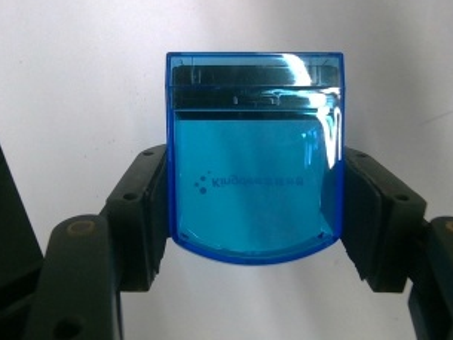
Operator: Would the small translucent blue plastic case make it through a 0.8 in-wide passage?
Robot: no
